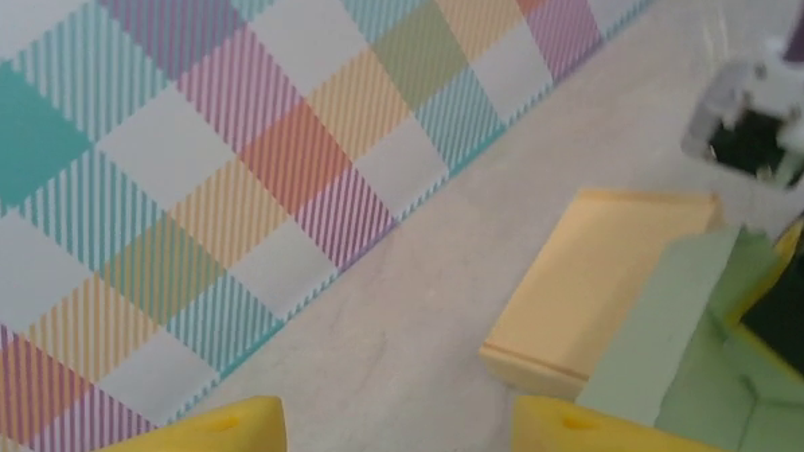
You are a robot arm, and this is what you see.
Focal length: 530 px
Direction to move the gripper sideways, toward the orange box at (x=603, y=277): right.
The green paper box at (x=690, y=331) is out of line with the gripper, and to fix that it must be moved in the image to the left.
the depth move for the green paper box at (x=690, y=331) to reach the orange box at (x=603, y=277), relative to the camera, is farther
